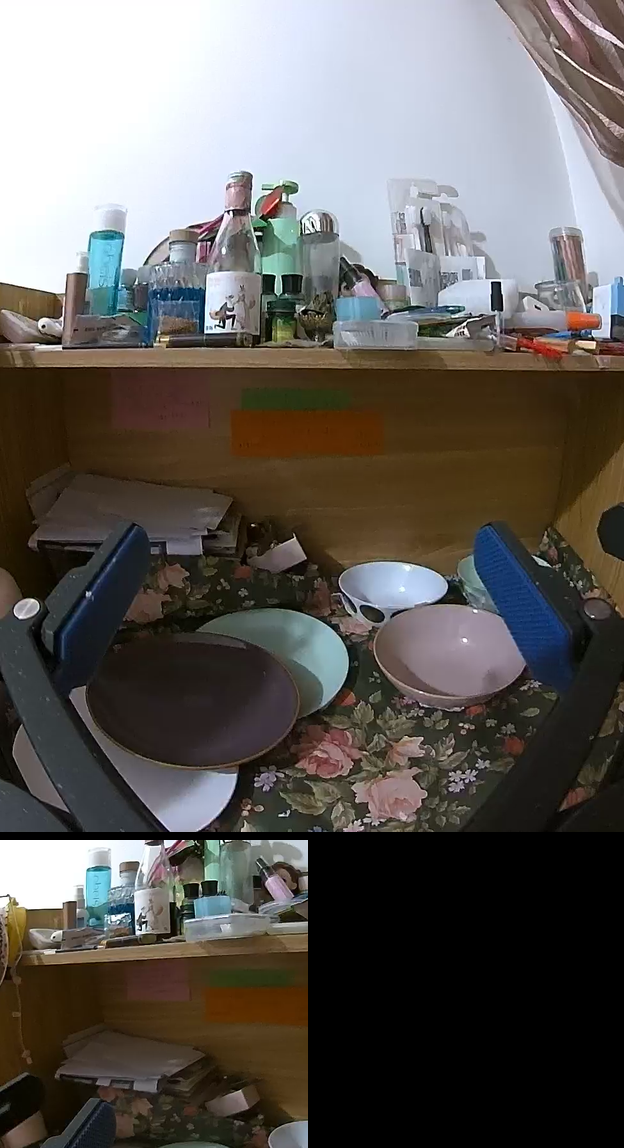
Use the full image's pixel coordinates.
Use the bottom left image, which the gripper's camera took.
farther from camera: the spot at (x=263, y=880) or the spot at (x=220, y=971)?
Options: the spot at (x=263, y=880) | the spot at (x=220, y=971)
=> the spot at (x=220, y=971)
Which is closest to the camera between the spot at (x=274, y=1142) and the spot at (x=197, y=913)?
Options: the spot at (x=197, y=913) | the spot at (x=274, y=1142)
=> the spot at (x=197, y=913)
Find the real distance, not the image one, between the spot at (x=59, y=918) and the spot at (x=197, y=913).
Options: 196 cm | 89 cm | 18 cm | 41 cm
=> 41 cm
What distance is the spot at (x=46, y=847) from the camera at?
Options: 81 cm | 131 cm
=> 81 cm
Is the spot at (x=59, y=918) nearer to the camera than the spot at (x=307, y=1031), or the other way round?
Options: the spot at (x=59, y=918) | the spot at (x=307, y=1031)
=> the spot at (x=307, y=1031)
